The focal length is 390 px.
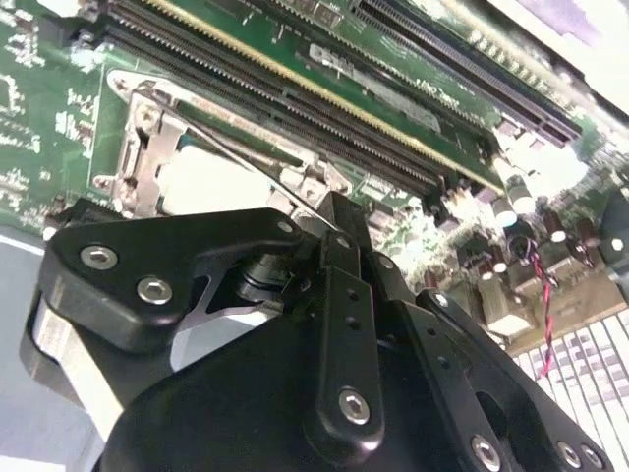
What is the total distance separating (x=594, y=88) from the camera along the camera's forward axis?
6.1cm

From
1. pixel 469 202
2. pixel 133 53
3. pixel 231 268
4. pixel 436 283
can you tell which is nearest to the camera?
pixel 231 268

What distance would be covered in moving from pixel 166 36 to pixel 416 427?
0.133 metres

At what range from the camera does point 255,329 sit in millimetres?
81

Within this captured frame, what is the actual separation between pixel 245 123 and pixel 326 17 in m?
0.049

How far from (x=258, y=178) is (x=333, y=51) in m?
0.061

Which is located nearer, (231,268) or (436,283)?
(231,268)

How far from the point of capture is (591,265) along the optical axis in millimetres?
175

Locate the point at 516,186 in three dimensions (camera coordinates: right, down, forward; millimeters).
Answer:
(86, -20, 164)

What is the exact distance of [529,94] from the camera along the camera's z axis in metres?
0.128

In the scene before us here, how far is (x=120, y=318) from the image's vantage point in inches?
2.63

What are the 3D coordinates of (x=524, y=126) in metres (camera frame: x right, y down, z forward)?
(0.077, -0.039, 0.141)

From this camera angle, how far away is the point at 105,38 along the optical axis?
125 mm

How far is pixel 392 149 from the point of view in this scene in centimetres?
15.0

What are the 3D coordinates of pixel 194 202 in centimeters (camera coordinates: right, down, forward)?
(-5.3, -1.4, 17.4)

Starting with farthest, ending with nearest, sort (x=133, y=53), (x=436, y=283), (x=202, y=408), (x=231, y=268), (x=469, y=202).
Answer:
(x=436, y=283)
(x=469, y=202)
(x=133, y=53)
(x=231, y=268)
(x=202, y=408)

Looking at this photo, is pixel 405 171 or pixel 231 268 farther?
pixel 405 171

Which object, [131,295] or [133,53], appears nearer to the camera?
[131,295]

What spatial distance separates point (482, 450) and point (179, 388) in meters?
0.051

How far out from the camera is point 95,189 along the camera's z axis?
185 millimetres

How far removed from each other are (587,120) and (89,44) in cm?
17.1

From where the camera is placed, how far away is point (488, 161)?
133 millimetres

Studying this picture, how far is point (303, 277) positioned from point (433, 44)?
0.079 metres
